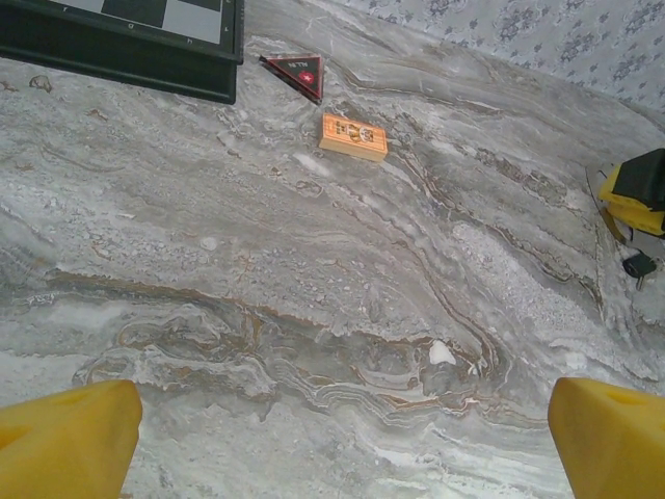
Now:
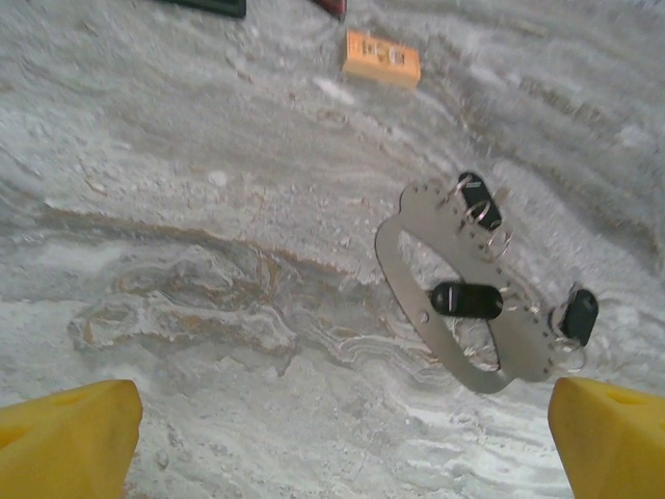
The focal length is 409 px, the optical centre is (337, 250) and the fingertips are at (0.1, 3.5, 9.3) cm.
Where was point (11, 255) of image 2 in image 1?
[25, 314]
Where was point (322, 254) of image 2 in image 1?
[300, 309]
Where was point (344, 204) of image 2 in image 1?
[320, 264]
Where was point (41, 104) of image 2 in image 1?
[56, 181]
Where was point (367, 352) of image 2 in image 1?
[340, 398]
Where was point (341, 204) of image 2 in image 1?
[317, 264]
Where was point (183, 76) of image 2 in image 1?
[180, 154]
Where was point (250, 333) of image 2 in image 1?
[236, 382]
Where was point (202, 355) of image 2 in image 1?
[191, 402]
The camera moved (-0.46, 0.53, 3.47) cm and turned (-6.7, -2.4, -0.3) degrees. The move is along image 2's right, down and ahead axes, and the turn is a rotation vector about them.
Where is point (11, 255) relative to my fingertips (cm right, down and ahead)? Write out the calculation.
Same point in image 1: (25, 314)
Lens distortion: small
Corrected for the turn = (25, 314) rotated by (6.7, 2.4, 0.3) degrees = (54, 263)
Disparity in x = 54 − 11 = 43 px
Pixels from centre = 54 − 337 = -283 px
Depth = (focal length × move right − pixels from centre × move ahead) ÷ disparity = (409 × (-0.46) − (-283) × 3.47) ÷ 43 = (-188.14 − (-982.01)) ÷ 43 = 793.87 ÷ 43 = 18.5 cm
Right of the camera ≈ -14.9 cm
Down from the camera ≈ 0.2 cm
Offset = (right, down, depth) − fingertips = (-14.9, 0.2, 18.5) − (0.1, 3.5, 9.3) = (-15.0, -3.3, 9.2) cm
If I closed now, would that point be between the fingertips? no
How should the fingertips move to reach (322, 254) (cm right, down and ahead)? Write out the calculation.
Same point in image 1: (300, 309)
Lens distortion: small
Corrected for the turn = (300, 309) rotated by (6.7, 2.4, 0.3) degrees = (317, 261)
Disparity in y = 261 − 254 = 7 px, too small to triangulate
Depth by eye ≈ 24.1 cm
Right of the camera = (x − centre x) × depth ÷ focal length = (322 − 337) × 24.1 ÷ 409 = -0.9 cm
Down from the camera = (y − centre y) × depth ÷ focal length = (254 − 250) × 24.1 ÷ 409 = 0.2 cm
Offset = (right, down, depth) − fingertips = (-0.9, 0.2, 24.1) − (0.1, 3.5, 9.3) = (-1.0, -3.3, 14.8) cm
If I closed now, would that point be between the fingertips? no
